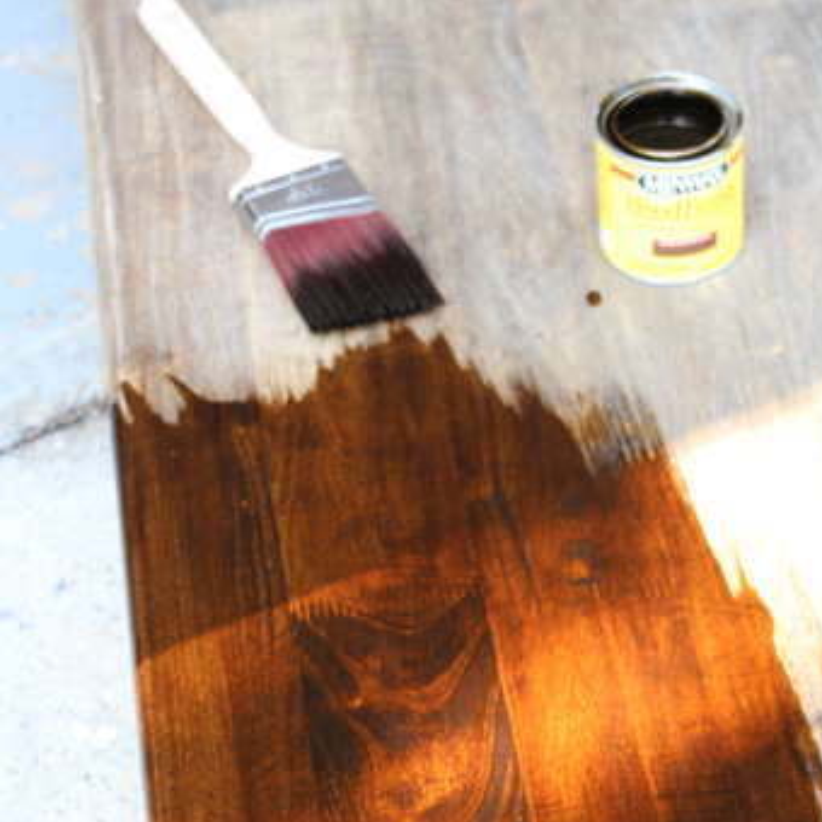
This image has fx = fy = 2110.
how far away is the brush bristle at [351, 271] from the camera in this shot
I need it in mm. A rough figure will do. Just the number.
1049
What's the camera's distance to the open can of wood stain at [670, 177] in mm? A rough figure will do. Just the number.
981
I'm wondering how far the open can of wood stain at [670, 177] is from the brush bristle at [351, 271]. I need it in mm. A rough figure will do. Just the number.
175
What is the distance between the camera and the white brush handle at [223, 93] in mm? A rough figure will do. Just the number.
1122
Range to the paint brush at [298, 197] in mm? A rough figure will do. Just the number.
1071
